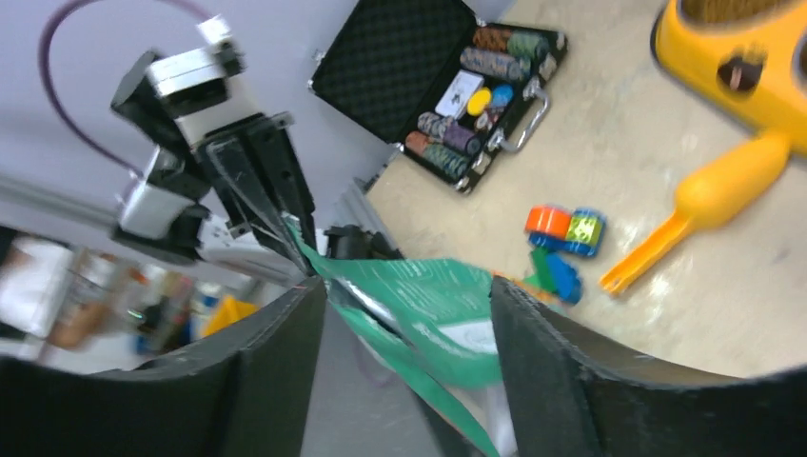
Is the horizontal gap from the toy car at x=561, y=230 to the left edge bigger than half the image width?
yes
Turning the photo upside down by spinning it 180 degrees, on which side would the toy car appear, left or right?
left
